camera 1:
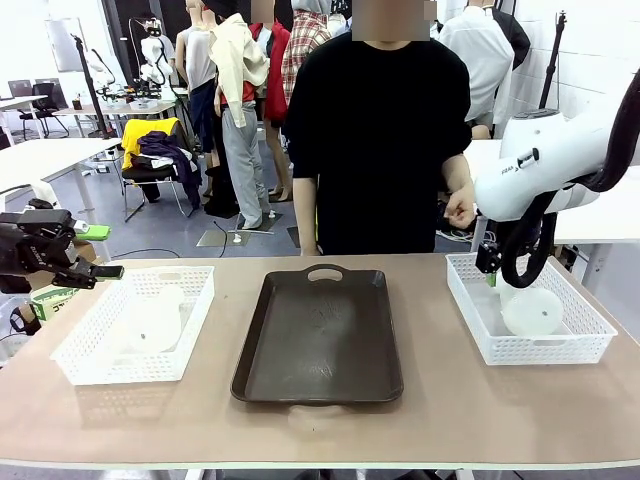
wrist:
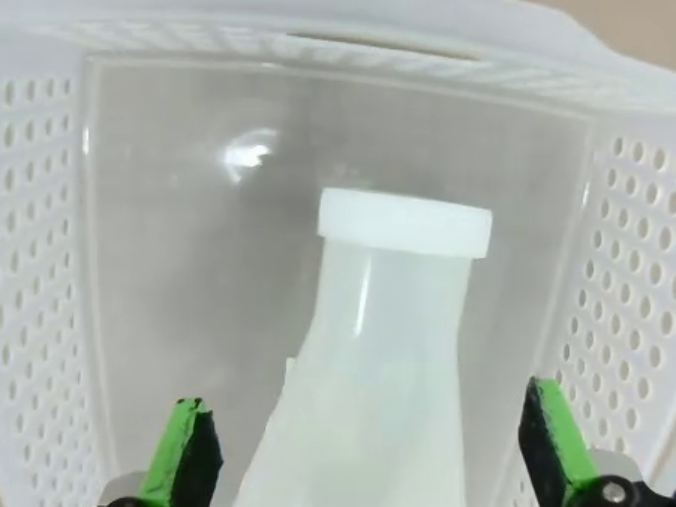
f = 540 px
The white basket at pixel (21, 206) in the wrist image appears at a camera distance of 14 cm.
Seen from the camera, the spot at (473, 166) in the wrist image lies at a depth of 19 cm.
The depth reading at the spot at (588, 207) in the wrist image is 20 cm.
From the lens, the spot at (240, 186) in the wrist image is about 19 cm away.
